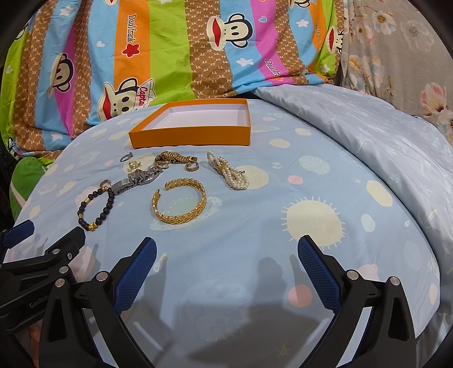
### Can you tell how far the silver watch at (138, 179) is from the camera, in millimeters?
199 mm

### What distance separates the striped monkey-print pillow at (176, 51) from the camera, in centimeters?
45.5 cm

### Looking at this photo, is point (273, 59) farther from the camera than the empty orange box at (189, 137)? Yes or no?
yes

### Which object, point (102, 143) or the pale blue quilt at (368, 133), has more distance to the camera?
point (102, 143)

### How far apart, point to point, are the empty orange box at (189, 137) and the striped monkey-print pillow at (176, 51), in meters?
0.471 m

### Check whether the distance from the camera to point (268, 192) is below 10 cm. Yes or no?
no

